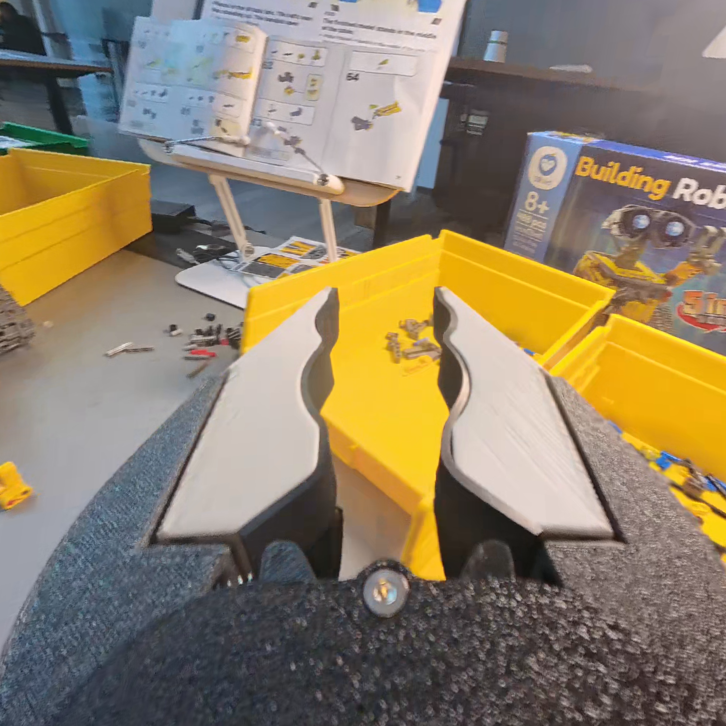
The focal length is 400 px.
Between the surface at column 255, row 135 and the surface at column 543, row 12, the distance is 3606 millimeters.
Given the surface at column 2, row 32 and the surface at column 403, row 260, the farther one from the lens is the surface at column 2, row 32.
The Euclidean distance from the surface at column 2, row 32 to the surface at column 424, row 324 measures 6567 millimeters.
